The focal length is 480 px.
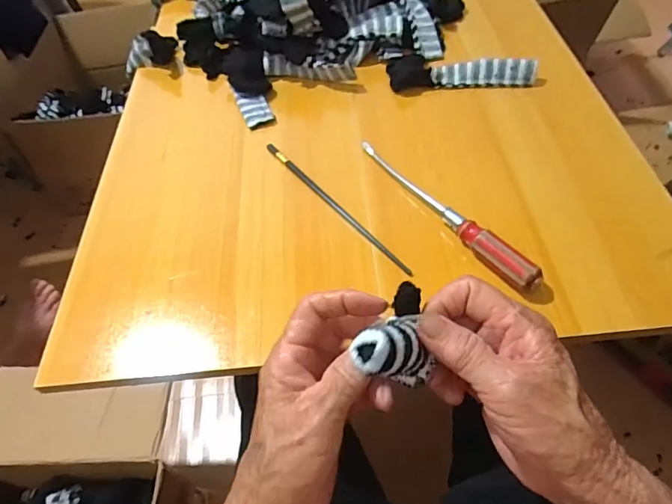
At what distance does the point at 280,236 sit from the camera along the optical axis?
480 mm

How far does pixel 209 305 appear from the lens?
1.437 ft

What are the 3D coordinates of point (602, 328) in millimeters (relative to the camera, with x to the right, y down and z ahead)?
(220, 63, 393)

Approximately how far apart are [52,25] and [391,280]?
4.514 feet

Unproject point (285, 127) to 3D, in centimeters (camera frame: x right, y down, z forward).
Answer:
(-6.2, -15.3, 58.5)

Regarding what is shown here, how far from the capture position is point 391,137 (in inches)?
21.76

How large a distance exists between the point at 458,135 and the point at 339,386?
37.6 centimetres

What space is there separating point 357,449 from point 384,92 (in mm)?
446

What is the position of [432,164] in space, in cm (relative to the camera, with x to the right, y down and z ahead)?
(10.6, -9.6, 52.4)

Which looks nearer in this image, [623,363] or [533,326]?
[533,326]

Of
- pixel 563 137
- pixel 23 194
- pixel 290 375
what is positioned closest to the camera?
pixel 290 375

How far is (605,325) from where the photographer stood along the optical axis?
39.4cm

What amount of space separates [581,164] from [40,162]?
113.2 centimetres

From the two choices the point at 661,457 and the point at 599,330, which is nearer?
the point at 599,330

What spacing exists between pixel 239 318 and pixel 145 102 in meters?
0.379

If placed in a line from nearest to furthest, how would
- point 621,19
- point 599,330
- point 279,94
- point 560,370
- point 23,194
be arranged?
point 560,370 → point 599,330 → point 279,94 → point 621,19 → point 23,194

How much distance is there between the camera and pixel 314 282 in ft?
1.445

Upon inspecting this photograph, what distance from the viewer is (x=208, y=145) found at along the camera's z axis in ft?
1.879

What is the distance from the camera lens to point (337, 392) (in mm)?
259

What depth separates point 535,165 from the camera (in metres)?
0.501

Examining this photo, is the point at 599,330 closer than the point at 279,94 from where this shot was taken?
Yes

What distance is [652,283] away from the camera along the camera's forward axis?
16.36 inches

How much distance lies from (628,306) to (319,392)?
295mm
